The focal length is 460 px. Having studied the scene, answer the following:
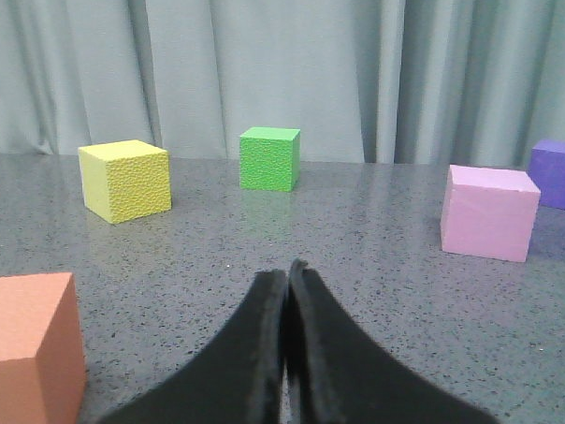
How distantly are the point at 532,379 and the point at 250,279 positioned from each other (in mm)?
181

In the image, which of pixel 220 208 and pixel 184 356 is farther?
pixel 220 208

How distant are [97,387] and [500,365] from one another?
0.209 metres

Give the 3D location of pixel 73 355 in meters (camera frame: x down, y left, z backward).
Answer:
(0.064, 0.093, -0.210)

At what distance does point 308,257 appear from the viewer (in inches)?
14.39

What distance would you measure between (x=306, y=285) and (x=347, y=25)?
21.59 inches

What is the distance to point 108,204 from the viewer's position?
414mm

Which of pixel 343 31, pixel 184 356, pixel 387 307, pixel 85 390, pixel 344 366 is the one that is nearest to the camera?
pixel 344 366

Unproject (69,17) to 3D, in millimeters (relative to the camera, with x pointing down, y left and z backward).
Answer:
(-245, 268, -576)

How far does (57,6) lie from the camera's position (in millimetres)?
583

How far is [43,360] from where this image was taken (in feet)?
0.552

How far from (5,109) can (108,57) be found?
17.2cm

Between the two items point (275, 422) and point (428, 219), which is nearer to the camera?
point (275, 422)

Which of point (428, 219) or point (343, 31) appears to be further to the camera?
point (343, 31)

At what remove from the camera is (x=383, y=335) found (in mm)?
274

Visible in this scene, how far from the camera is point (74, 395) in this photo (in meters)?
0.210

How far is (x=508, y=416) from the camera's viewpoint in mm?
219

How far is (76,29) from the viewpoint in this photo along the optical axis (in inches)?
22.76

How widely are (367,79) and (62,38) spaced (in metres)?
0.408

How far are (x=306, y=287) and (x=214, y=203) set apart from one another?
0.377 meters

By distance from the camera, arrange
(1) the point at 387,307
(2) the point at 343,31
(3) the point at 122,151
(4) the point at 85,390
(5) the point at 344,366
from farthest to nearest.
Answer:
(2) the point at 343,31, (3) the point at 122,151, (1) the point at 387,307, (4) the point at 85,390, (5) the point at 344,366

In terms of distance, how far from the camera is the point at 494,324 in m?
0.287

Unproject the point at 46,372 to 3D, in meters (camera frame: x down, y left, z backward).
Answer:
(0.058, 0.085, -0.170)
